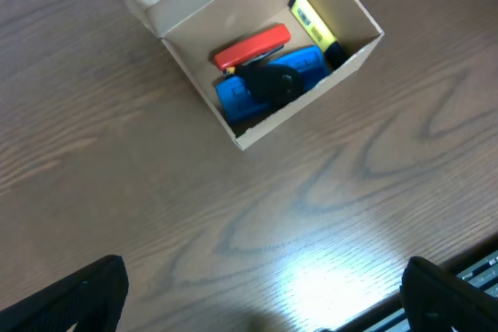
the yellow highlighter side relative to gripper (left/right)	right
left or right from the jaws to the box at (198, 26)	left
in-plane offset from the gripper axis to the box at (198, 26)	0.07 m to the left, 0.07 m up
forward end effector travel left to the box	0.31 m
